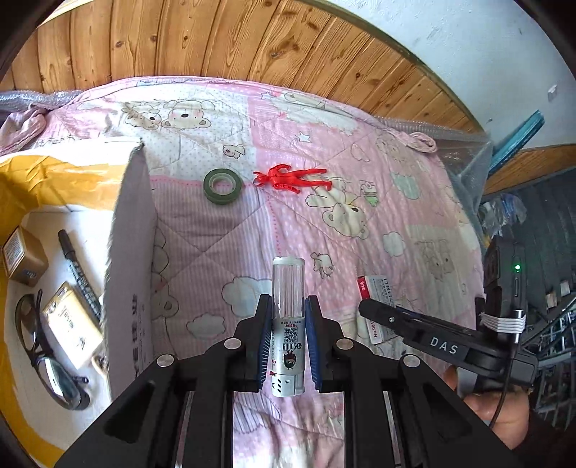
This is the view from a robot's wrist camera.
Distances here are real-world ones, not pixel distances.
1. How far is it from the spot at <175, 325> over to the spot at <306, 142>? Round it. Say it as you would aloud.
Thirty-three centimetres.
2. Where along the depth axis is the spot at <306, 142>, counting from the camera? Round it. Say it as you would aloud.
Thirty-five centimetres.
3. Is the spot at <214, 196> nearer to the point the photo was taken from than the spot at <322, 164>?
Yes.
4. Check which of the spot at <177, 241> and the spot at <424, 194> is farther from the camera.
The spot at <424, 194>.
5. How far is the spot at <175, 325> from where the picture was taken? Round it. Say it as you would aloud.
Nineteen centimetres.
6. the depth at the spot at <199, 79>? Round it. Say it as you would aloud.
Twenty-nine centimetres.
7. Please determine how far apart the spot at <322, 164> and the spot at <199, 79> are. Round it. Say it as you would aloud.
Twenty-seven centimetres.
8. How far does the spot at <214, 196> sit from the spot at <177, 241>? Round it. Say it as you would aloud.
Seven centimetres.
